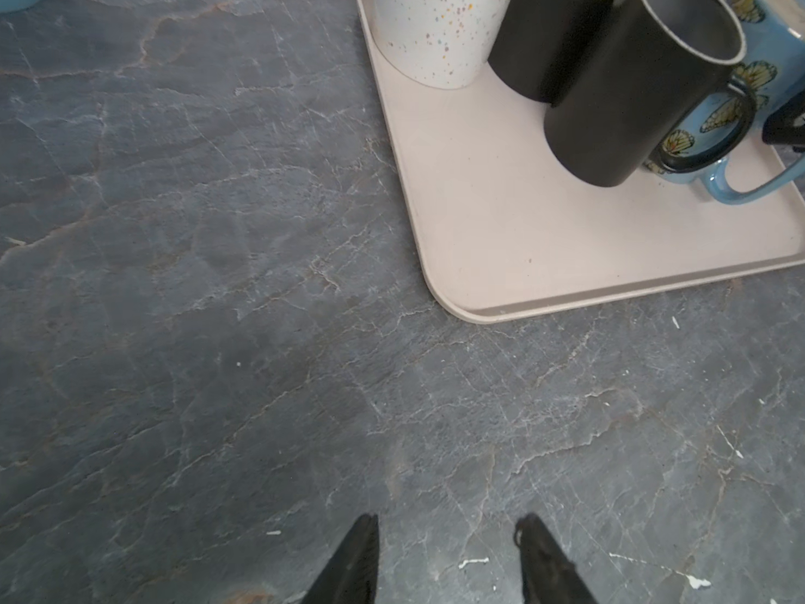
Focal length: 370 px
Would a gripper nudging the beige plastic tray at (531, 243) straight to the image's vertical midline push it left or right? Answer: left
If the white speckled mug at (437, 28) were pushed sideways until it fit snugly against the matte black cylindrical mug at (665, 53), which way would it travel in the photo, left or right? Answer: right
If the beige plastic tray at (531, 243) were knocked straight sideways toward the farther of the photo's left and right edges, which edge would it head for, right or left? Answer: left
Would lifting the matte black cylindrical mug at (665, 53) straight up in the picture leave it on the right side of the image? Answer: yes
